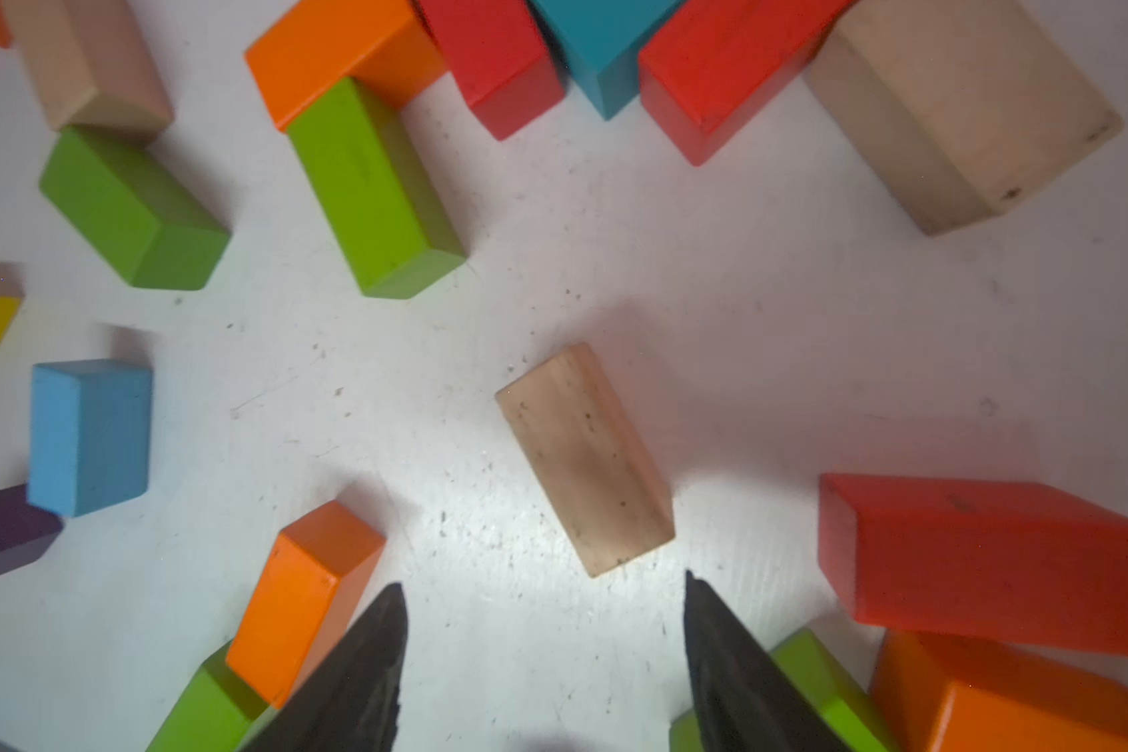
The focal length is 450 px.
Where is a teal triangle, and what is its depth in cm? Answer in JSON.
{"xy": [603, 9], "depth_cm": 12.6}
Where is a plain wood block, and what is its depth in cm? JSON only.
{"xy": [599, 478], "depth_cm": 13.5}
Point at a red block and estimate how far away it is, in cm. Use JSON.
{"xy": [1004, 561], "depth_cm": 11.0}
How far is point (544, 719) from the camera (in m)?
0.17
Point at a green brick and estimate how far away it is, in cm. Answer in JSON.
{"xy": [382, 206], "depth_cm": 14.4}
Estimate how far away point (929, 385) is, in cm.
13.8
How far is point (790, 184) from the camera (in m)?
0.14
